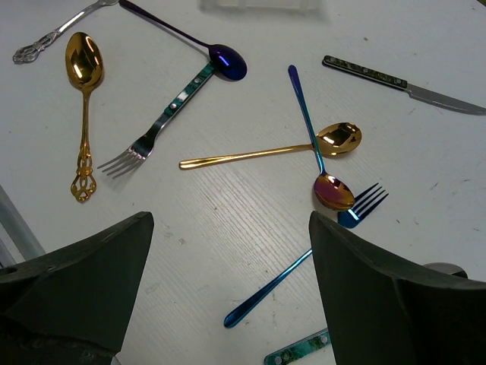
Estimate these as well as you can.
Q: Does aligning the hand with the ornate gold spoon seen at (83, 56) involve moving right? Answer yes or no.
A: No
Q: Camera-to-plain gold spoon seen at (339, 138) range? No need to be exact. Use a full sentence.
A: The plain gold spoon seen at (339, 138) is at a depth of 34 cm.
Q: Along the gripper's pointing direction, how far is the fingertip plane from the ornate gold spoon seen at (83, 56)? No need to be exact. Use a full sentence.
A: The approach-axis offset between the TCP and the ornate gold spoon seen at (83, 56) is 25 cm.
